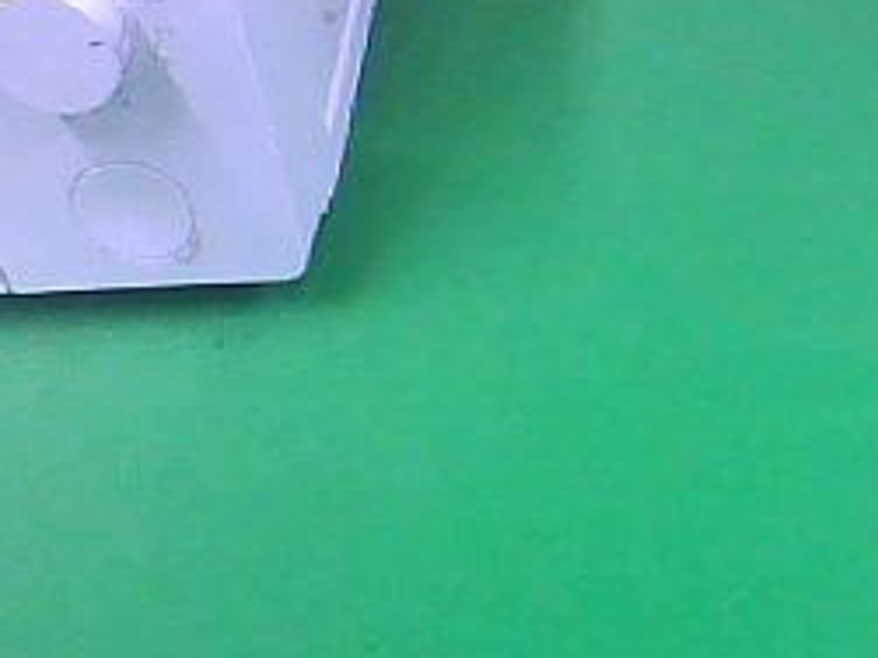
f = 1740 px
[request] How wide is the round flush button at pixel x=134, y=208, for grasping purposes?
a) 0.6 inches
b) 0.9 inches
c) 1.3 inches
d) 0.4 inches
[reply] c) 1.3 inches
